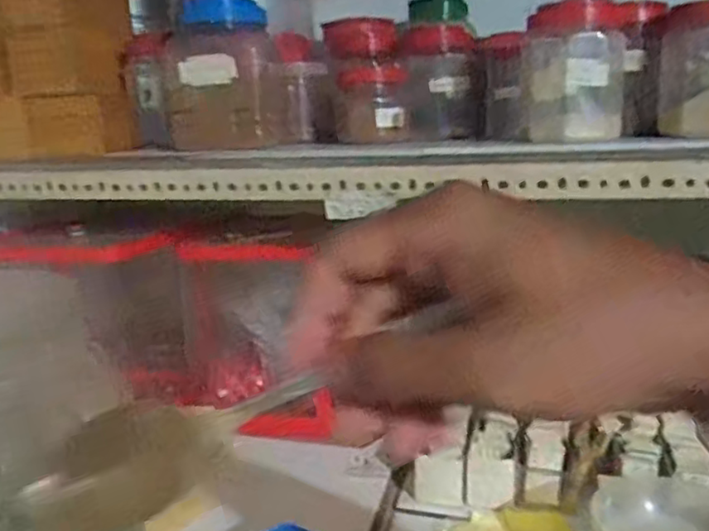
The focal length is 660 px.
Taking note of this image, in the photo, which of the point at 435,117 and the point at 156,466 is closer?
the point at 156,466

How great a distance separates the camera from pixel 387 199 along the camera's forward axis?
71.4 cm

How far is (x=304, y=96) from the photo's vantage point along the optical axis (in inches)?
35.60

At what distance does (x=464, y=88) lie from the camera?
85.8 centimetres

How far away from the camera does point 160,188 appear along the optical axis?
0.78m

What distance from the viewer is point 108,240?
0.92 meters

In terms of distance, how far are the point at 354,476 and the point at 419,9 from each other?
68.5 cm

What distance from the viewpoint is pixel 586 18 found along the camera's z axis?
2.260 feet

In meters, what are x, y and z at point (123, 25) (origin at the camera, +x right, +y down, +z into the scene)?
(-0.313, -0.326, 0.894)

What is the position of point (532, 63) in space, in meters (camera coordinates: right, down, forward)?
(0.196, -0.223, 0.725)

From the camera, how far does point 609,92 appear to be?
708 mm

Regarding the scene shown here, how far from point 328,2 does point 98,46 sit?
34.8 centimetres

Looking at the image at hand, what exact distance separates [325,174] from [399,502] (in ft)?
1.30

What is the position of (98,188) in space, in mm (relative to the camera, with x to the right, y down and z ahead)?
(-313, -95, 804)

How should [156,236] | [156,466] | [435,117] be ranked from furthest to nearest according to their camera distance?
[156,236] > [435,117] > [156,466]

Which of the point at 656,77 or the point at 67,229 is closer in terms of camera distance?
the point at 656,77

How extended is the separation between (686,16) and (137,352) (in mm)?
811

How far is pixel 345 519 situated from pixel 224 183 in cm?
39.9

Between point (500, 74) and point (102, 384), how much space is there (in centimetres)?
70.3

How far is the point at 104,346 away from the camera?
0.95 meters

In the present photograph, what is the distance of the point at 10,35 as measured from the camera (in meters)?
0.84

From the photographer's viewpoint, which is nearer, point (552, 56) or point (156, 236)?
point (552, 56)

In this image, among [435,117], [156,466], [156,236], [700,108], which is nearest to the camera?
[156,466]
